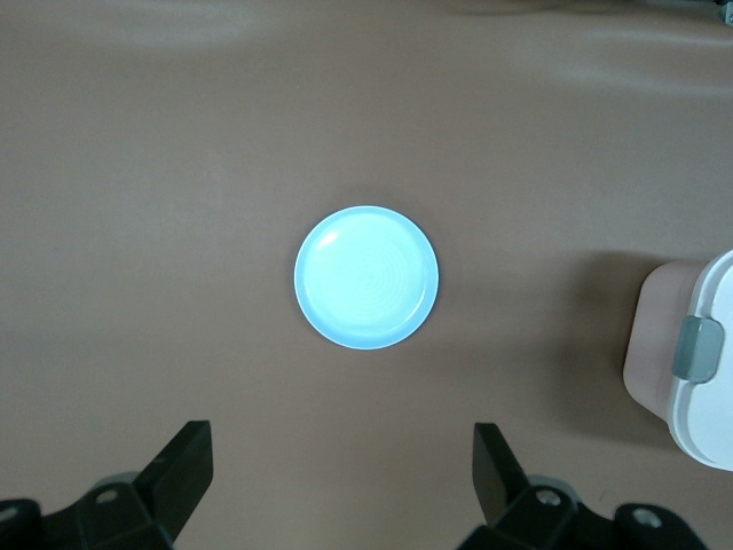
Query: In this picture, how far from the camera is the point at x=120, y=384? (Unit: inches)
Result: 23.6 inches
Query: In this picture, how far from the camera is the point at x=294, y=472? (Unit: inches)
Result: 24.0 inches
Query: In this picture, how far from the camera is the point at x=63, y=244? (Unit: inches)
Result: 23.1 inches
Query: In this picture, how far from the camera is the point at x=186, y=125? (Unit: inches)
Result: 22.7 inches
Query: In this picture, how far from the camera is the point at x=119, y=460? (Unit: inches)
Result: 23.9 inches
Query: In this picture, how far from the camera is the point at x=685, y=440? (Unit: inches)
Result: 17.9 inches
